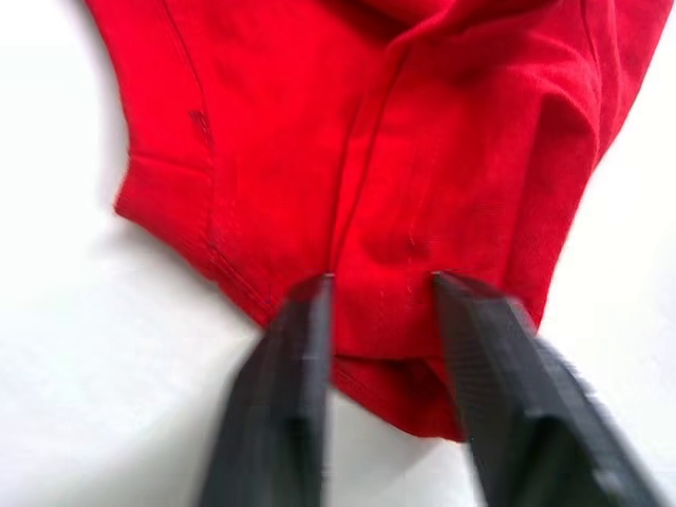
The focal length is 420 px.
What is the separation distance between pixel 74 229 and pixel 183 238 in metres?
0.029

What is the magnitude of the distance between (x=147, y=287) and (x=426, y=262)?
0.067 metres

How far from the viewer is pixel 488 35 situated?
0.358 ft

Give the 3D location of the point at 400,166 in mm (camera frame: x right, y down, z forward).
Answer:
(16, -22, 109)

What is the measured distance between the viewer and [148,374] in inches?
3.71

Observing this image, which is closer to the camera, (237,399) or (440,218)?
(237,399)

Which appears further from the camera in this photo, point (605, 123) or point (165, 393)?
point (605, 123)

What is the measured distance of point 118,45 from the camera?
0.106 metres

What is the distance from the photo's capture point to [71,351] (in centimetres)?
9.1

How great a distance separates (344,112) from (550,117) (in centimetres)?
5.3

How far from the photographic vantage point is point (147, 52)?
10.6cm

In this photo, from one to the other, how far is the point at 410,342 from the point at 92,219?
8.1 cm

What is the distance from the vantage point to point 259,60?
0.110 m

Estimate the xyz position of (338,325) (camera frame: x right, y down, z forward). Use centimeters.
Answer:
(0.0, 1.8, 9.9)

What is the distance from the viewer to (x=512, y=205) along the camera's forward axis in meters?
0.104

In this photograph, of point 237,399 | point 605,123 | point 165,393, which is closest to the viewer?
point 237,399

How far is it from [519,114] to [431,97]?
0.91 inches

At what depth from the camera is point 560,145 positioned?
4.22 inches

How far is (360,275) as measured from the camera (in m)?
0.101

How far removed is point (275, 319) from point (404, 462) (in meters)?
0.059

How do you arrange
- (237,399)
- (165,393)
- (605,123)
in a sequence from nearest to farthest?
(237,399) < (165,393) < (605,123)

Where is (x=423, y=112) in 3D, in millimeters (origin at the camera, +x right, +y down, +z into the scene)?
(23, -37, 112)

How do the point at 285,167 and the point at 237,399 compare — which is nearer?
the point at 237,399
